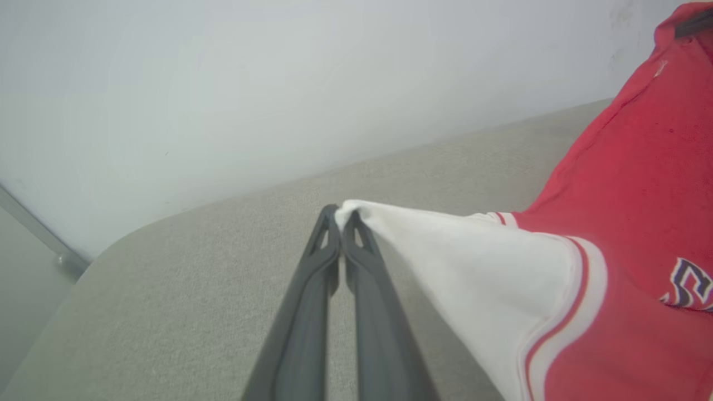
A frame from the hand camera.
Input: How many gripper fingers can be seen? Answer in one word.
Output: Two
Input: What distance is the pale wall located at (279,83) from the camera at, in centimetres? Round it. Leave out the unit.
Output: 52
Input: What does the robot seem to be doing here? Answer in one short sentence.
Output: It seems to be handling a piece of clothing, holding it by a white part with its gripper.
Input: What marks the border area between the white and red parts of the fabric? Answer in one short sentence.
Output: There are curved red and white stripes along it.
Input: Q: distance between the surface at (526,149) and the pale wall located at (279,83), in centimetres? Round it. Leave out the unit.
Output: 44
